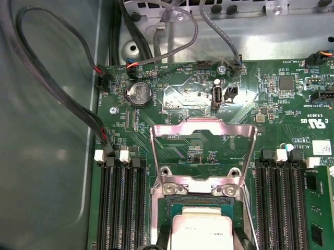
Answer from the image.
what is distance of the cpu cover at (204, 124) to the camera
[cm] About 11.4 centimetres.
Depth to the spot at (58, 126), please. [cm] About 13.7 centimetres.
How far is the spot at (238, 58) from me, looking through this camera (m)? About 0.170 metres.
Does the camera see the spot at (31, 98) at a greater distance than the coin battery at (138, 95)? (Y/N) N.
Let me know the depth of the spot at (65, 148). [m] About 0.144 metres.
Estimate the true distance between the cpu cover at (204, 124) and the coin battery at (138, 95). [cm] About 8.4 centimetres.
